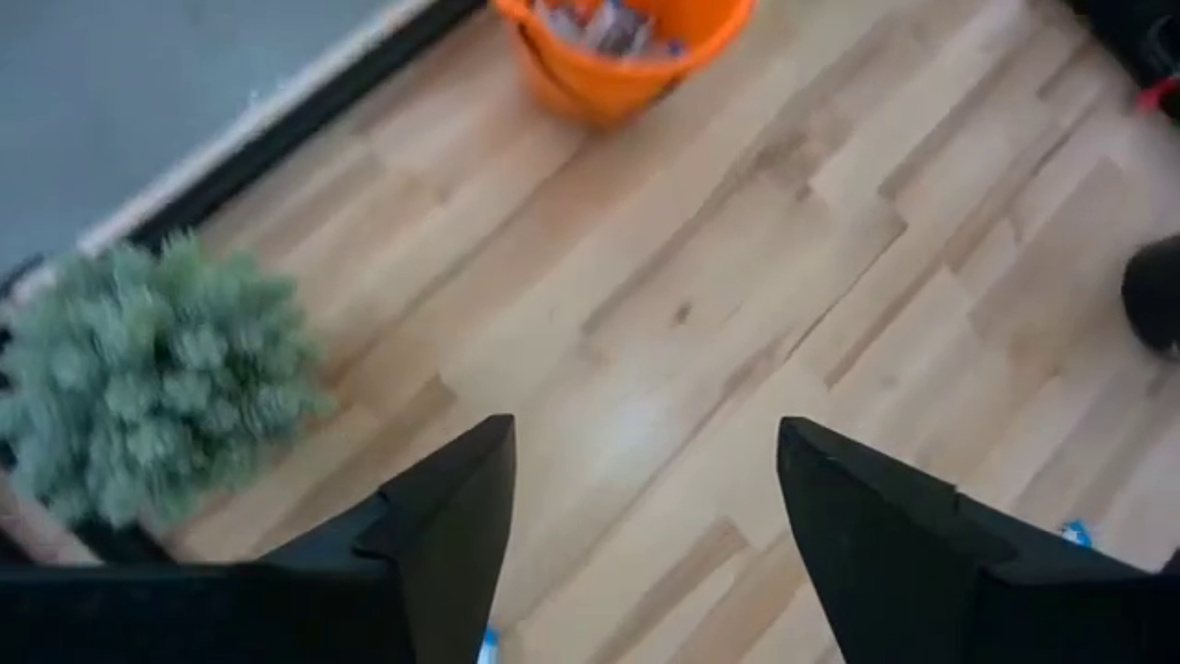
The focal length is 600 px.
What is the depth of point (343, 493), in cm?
40.8
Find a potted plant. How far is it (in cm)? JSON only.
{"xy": [137, 377], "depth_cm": 27.3}
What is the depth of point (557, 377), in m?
0.440
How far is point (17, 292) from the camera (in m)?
0.380
